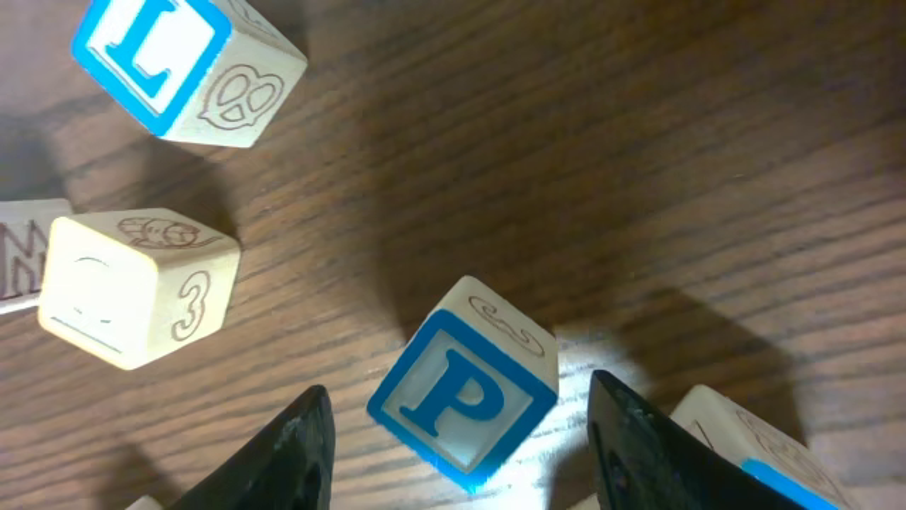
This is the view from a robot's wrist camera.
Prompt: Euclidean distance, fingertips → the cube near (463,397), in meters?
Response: 0.009 m

